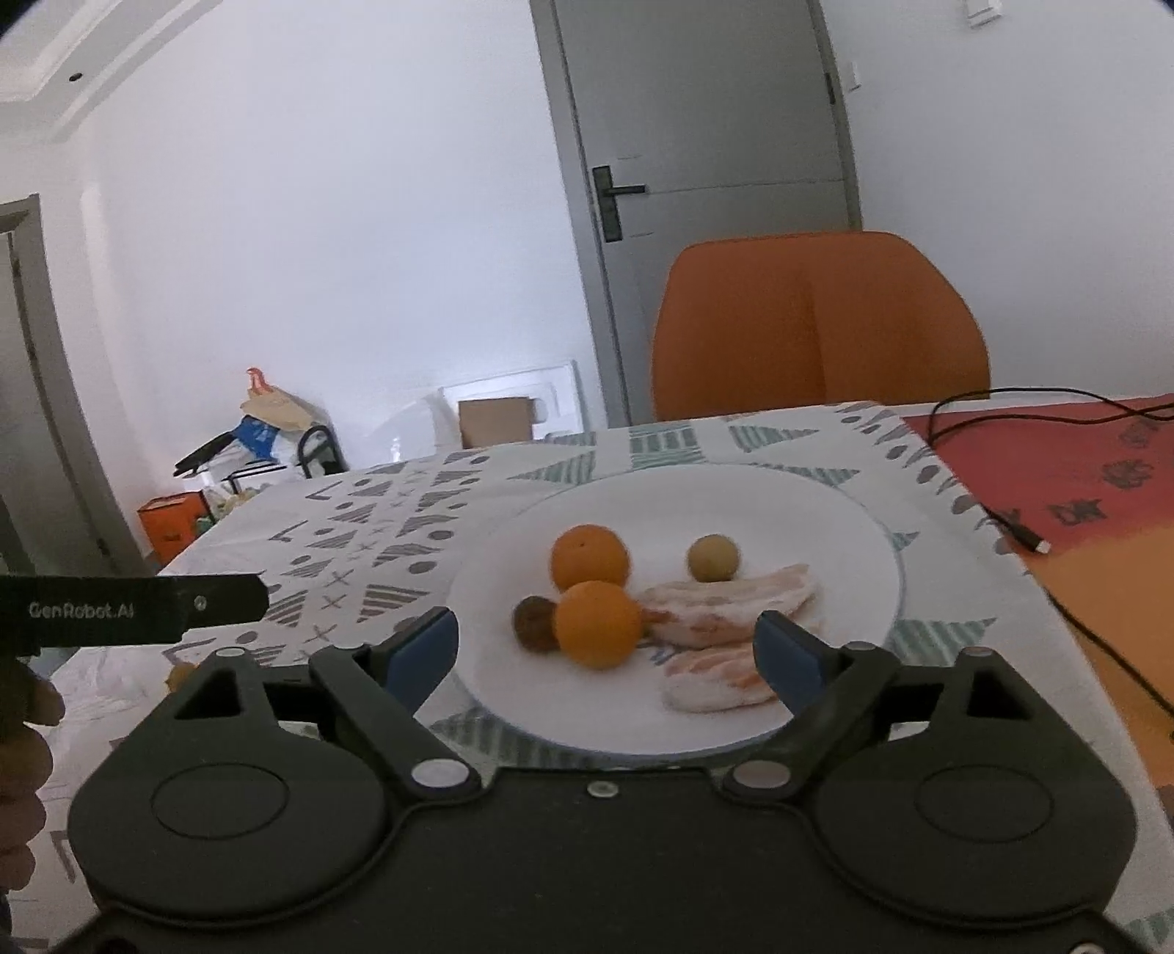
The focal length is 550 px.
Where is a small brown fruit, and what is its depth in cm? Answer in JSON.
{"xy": [535, 623], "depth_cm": 24.3}
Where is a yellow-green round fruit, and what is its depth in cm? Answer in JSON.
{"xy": [712, 557], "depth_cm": 26.6}
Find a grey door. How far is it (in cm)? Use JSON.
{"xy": [704, 147], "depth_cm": 137.4}
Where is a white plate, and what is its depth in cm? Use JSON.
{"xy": [815, 514], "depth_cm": 26.8}
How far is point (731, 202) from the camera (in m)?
1.440
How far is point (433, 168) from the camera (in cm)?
143.9
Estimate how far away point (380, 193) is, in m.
1.474
